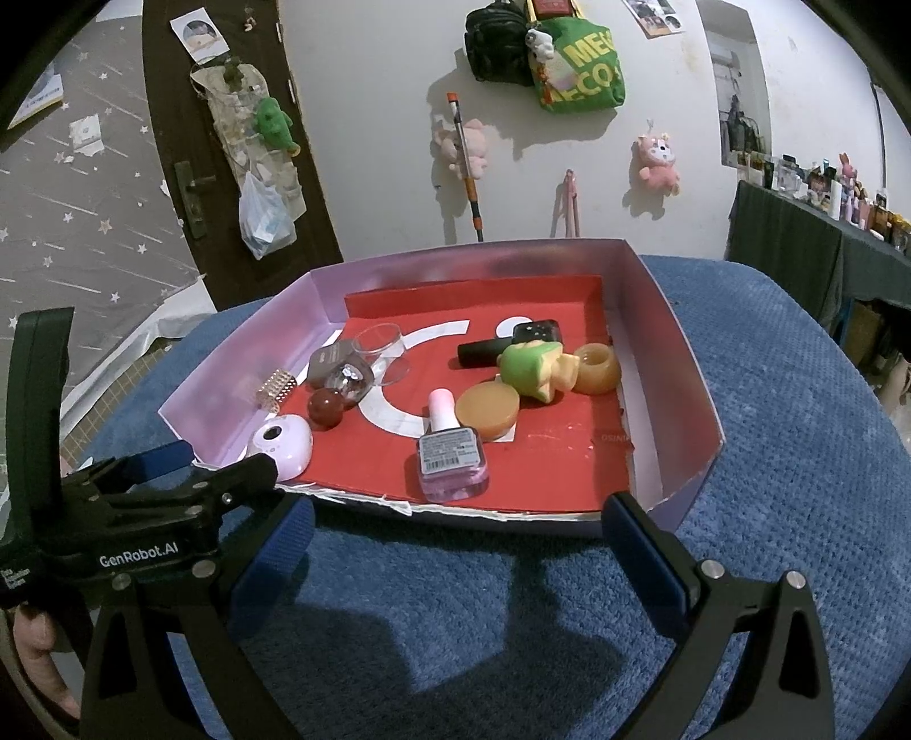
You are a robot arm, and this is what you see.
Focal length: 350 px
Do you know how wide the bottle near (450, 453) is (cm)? 3.2
